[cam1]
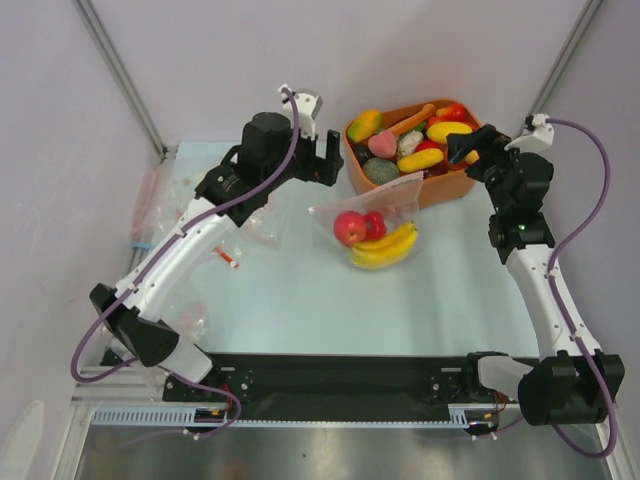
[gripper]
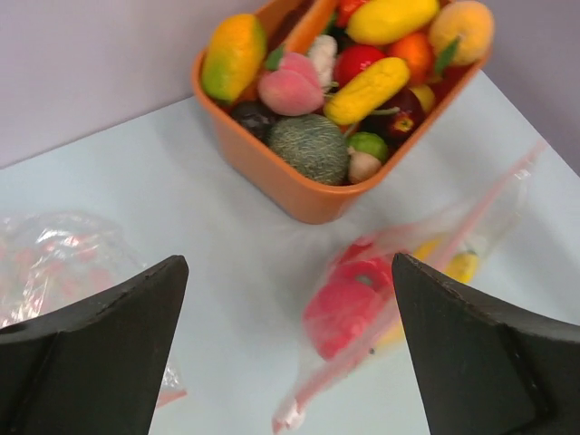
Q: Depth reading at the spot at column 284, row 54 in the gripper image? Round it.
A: 41 cm
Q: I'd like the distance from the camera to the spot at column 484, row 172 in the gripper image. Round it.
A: 60 cm
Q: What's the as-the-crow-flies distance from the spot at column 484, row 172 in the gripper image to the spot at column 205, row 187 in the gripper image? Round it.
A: 47 cm
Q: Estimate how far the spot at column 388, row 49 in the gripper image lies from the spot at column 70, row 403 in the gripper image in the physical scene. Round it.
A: 55 cm
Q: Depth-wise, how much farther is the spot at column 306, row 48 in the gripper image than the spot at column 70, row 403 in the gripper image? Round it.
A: 41 cm
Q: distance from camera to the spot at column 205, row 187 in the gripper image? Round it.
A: 55 cm
